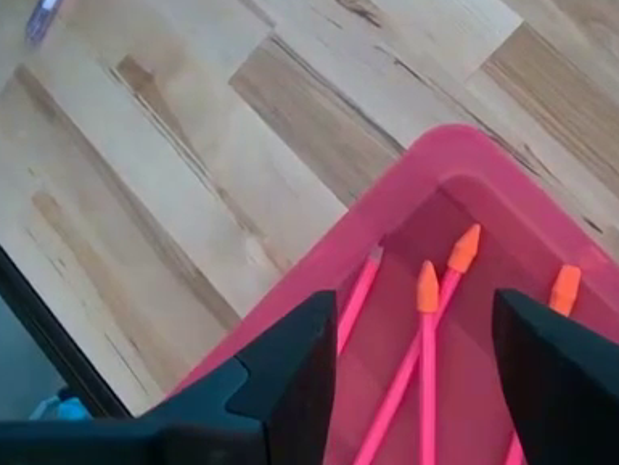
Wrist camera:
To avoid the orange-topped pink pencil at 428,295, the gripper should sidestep left.
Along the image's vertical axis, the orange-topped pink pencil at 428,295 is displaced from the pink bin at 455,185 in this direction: down.
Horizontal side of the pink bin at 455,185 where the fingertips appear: left
